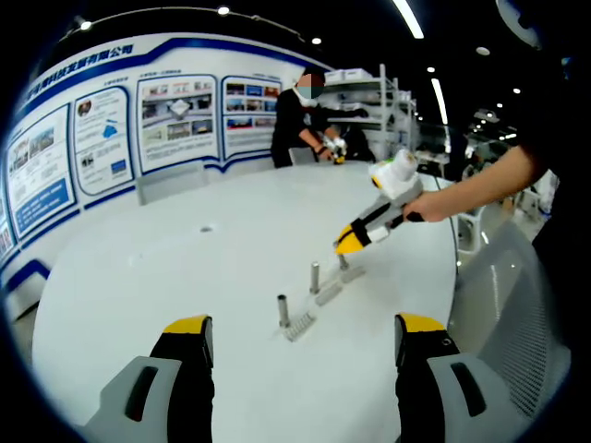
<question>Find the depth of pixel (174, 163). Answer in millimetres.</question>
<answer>Somewhere near 1708 mm.</answer>
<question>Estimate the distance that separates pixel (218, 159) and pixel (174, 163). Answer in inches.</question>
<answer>21.3 in or so.</answer>
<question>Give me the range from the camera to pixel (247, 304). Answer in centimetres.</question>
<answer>28.6 cm from the camera.</answer>
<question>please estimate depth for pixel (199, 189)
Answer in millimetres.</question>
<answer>It's roughly 955 mm from the lens.</answer>
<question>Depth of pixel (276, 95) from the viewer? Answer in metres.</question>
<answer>Depth: 2.299 m.</answer>
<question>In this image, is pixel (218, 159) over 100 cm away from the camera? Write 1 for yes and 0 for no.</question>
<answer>1</answer>
